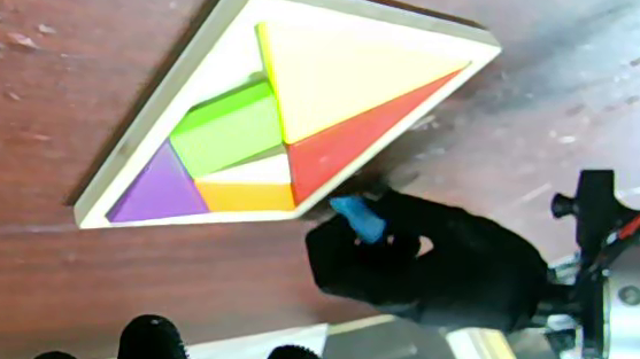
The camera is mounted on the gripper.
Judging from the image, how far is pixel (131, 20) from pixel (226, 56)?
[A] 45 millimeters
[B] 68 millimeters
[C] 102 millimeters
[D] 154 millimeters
A
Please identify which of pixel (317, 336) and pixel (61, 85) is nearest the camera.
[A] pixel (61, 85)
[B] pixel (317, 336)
A
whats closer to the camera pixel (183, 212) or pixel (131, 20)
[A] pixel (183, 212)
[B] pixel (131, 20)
B
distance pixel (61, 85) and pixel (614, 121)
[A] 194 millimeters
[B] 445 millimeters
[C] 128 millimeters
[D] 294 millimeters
B
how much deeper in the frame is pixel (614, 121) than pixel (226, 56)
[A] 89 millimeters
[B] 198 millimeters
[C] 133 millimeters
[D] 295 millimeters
D
